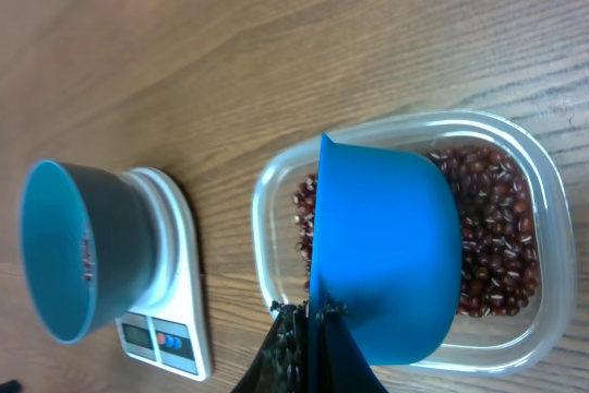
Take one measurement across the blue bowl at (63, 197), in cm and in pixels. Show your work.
Real span ≈ 13.7 cm
Edge pixels: (73, 165), (101, 325)
Span in pixels = √((101 - 73)² + (325 - 165)²) = 162 px
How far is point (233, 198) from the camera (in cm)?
33.2
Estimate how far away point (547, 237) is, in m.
0.14
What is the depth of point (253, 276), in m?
0.32
